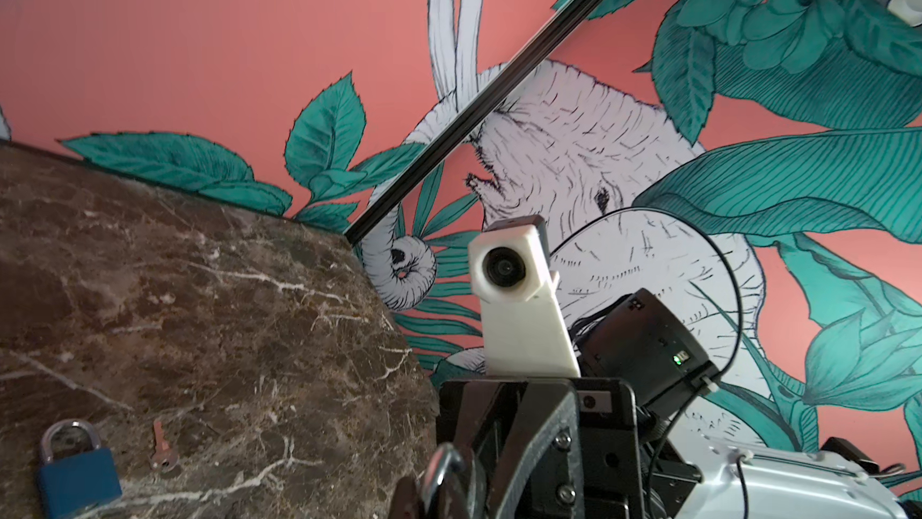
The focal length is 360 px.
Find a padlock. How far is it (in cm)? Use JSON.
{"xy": [78, 482], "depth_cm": 24.4}
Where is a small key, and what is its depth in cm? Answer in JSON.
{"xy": [164, 458], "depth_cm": 30.1}
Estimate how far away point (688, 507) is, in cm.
25.2
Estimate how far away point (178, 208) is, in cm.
48.3
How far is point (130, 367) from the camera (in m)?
0.323
